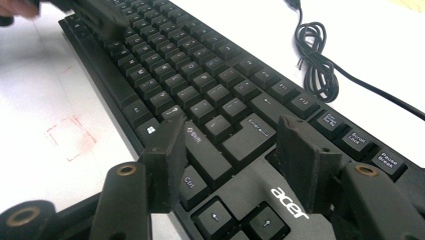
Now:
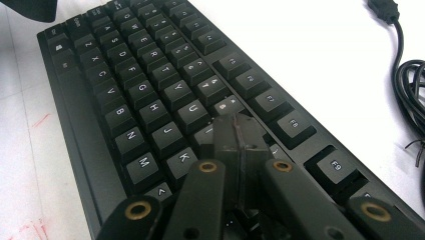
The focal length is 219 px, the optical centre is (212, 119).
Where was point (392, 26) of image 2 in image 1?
[297, 9]
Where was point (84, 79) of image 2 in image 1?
[97, 41]
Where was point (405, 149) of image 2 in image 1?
[298, 67]
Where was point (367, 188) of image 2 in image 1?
[265, 71]
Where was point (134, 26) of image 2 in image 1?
[129, 11]
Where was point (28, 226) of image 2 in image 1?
[66, 119]
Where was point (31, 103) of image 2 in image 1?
[57, 61]
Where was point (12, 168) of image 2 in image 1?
[49, 94]
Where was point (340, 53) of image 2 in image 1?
[265, 25]
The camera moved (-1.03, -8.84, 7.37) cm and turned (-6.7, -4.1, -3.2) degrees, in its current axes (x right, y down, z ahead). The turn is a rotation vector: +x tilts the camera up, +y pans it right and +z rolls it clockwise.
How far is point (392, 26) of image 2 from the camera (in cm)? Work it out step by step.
Match in image 1: (297, 9)
Lens distortion: small
Corrected for the turn = (297, 9) rotated by (6.7, 4.1, 3.2) degrees = (330, -24)
Disparity in x = 330 - 392 = -62 px
Pixels from centre = 330 - 212 = 118 px
Depth = (focal length × move right - pixels from centre × move ahead) / disparity = (219 × (-1.03) - 118 × 7.37) / (-62) = (-225.57 - 869.66) / (-62) = -1095.23 / (-62) = 17.7 cm
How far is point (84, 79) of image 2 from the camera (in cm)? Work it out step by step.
Match in image 1: (97, 41)
Lens distortion: small
Corrected for the turn = (97, 41) rotated by (6.7, 4.1, 3.2) degrees = (116, 8)
Disparity in y = 8 - 79 = -71 px
Pixels from centre = 8 - 119 = -111 px
Depth = (focal length × move down - pixels from centre × move ahead) / disparity = (219 × (-8.84) - (-111) × 7.37) / (-71) = (-1935.96 - (-818.07)) / (-71) = -1117.89 / (-71) = 15.7 cm
